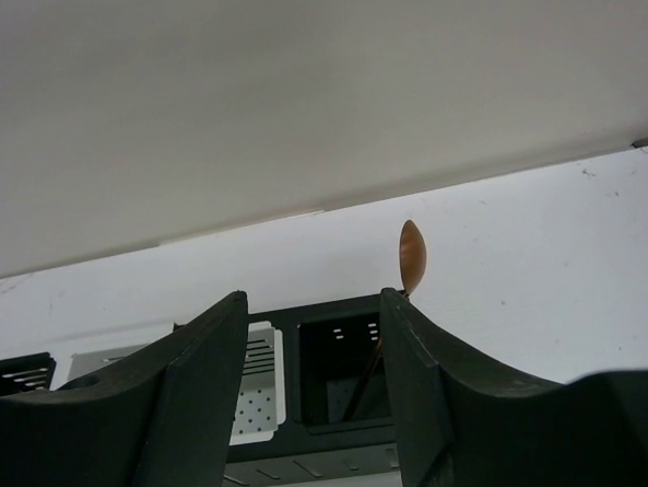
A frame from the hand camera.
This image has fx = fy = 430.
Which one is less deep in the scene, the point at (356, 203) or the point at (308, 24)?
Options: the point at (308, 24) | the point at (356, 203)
the point at (308, 24)

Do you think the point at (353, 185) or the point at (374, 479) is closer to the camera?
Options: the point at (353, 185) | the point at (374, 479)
the point at (374, 479)

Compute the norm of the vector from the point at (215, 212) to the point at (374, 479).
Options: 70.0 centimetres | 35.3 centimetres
35.3 centimetres

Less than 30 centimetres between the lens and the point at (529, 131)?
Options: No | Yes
No

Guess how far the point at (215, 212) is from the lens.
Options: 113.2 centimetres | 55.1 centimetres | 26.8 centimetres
55.1 centimetres

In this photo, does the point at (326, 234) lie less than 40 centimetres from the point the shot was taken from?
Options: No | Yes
No

